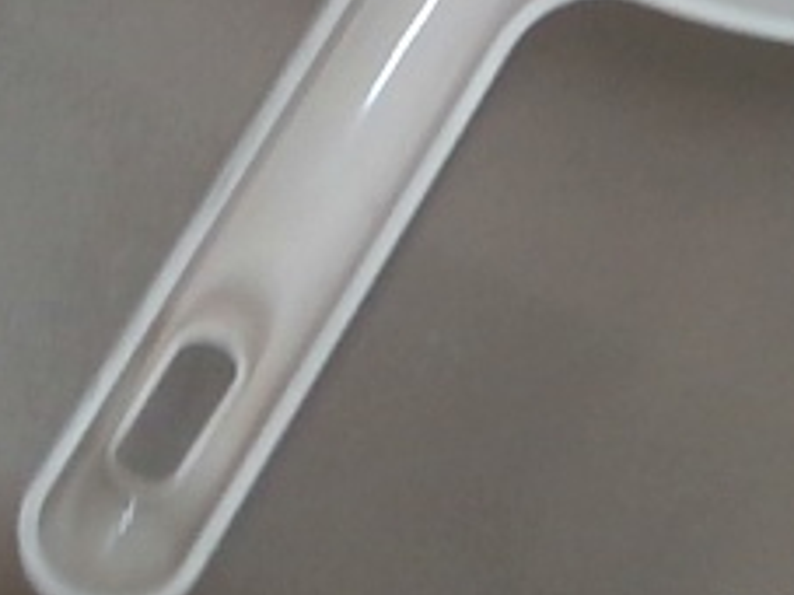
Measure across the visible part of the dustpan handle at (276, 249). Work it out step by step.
Real span ≈ 3.0 cm
Opposite edges: (203, 202), (358, 303)
Apparent span = √((358 - 203)² + (303 - 202)²) = 185 px
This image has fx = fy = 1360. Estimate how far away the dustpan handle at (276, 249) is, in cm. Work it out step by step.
Depth = focal length · real span / apparent span = 1360 · 3.0 / 185 = 22.1 cm
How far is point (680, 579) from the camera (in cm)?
31.9
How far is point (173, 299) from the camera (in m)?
0.224
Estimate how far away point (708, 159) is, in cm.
28.9
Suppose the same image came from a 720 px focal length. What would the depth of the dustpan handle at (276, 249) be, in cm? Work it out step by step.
Depth = focal length · real span / apparent span = 720 · 3.0 / 185 = 11.7 cm
